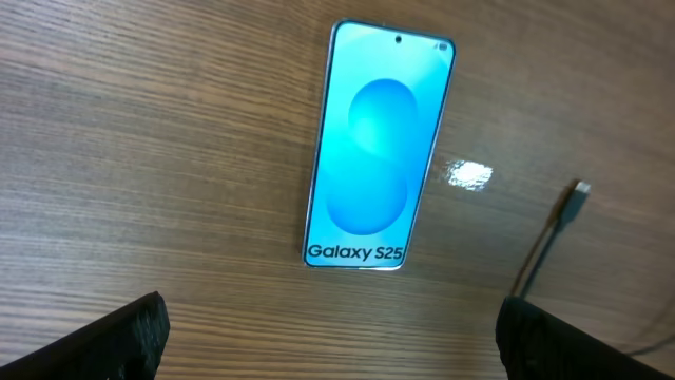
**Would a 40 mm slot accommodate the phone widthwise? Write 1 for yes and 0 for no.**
0

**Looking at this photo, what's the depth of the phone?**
Relative to the camera, the phone sits at a depth of 180 mm.

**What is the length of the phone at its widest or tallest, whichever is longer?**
The actual length of the phone is close to 143 mm.

